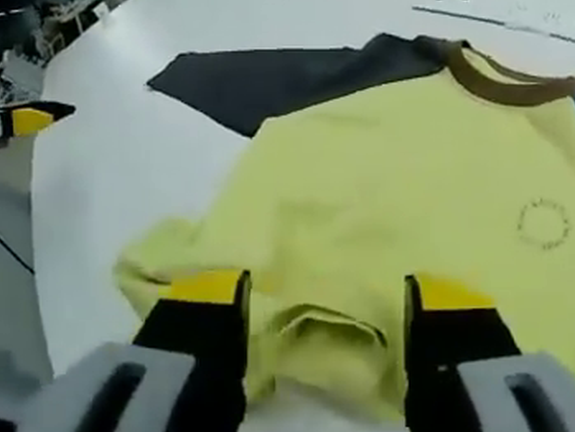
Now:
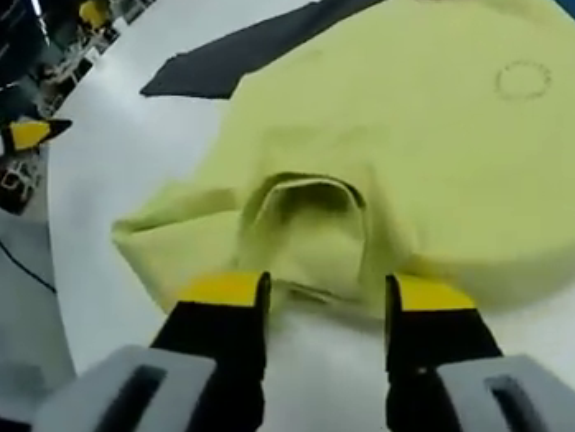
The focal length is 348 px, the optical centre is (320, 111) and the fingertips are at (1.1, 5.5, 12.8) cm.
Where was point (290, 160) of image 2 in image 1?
[305, 246]
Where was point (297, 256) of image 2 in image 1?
[309, 365]
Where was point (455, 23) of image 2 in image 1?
[493, 133]
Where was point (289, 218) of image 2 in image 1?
[306, 333]
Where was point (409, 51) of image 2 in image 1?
[443, 154]
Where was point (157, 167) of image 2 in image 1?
[158, 185]
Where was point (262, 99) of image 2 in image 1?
[283, 154]
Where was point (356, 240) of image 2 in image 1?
[374, 370]
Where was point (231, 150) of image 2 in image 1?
[243, 207]
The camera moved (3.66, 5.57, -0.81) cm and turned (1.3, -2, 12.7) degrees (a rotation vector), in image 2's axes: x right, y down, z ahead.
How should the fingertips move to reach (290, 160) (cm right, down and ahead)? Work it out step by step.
In image 1: (305, 246)
Lens distortion: small
Without the rotation = (305, 246) rotated by (-1.3, 2, -12.7) degrees = (348, 254)
Parallax in y = 254 - 160 = 94 px
Pixels from centre = 254 - 111 = 143 px
Depth = (focal length * move down - pixels from centre * move ahead) / parallax = (348 * 5.57 - 143 * (-0.81)) / 94 = (1938.36 - (-115.83)) / 94 = 2054.19 / 94 = 21.9 cm
Right of the camera = (x - centre x) * depth / focal length = (290 - 320) * 21.9 / 348 = -1.9 cm
Down from the camera = (y - centre y) * depth / focal length = (160 - 111) * 21.9 / 348 = 3.1 cm
From the fingertips = (right, down, depth) - fingertips = (-1.9, 3.1, 21.9) - (1.1, 5.5, 12.8) = (-3.0, -2.4, 9.1) cm
Between the fingers? no
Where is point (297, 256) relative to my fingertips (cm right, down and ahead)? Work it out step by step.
In image 1: (309, 365)
Lens distortion: too large to triangulate
Depth ~ 13.7 cm
Right of the camera ~ -1.0 cm
Down from the camera ~ 6.1 cm
From the fingertips = (right, down, depth) - fingertips = (-1.0, 6.1, 13.7) - (1.1, 5.5, 12.8) = (-2.1, 0.6, 0.9) cm
Between the fingers? maybe
